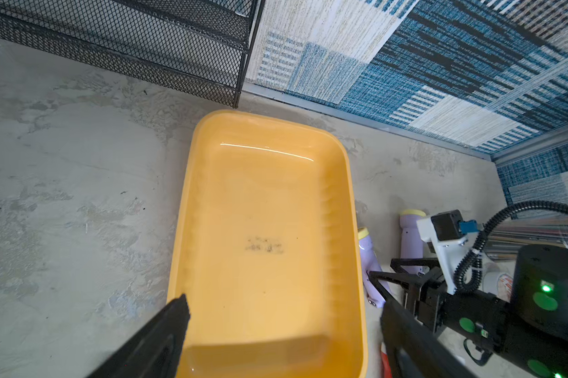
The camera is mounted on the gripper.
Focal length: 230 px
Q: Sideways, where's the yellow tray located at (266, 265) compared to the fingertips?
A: 3.2 centimeters left
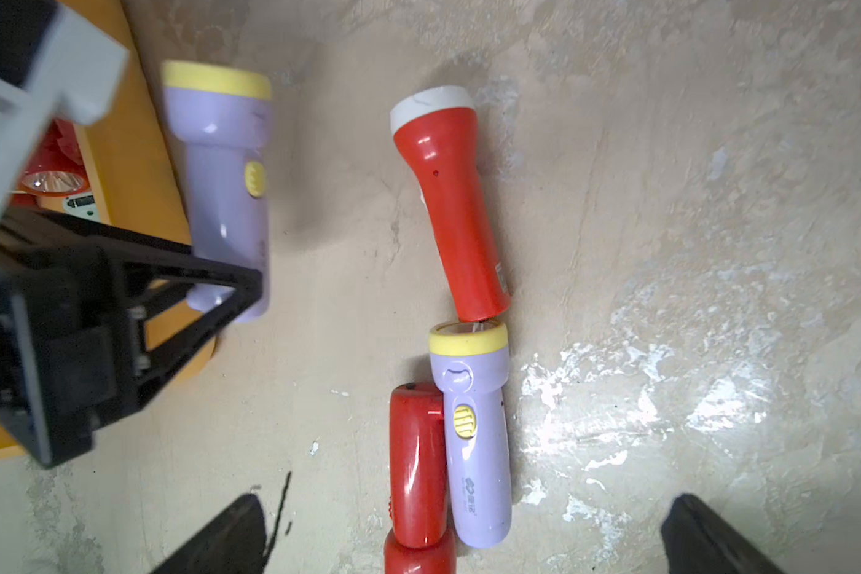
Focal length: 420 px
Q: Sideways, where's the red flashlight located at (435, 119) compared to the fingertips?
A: 1.8 centimeters left
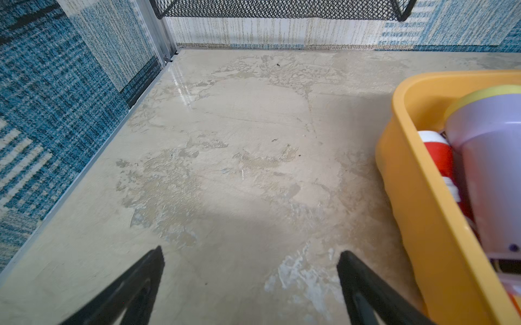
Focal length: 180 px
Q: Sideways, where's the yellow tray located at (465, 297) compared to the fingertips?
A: 9.8 centimeters right
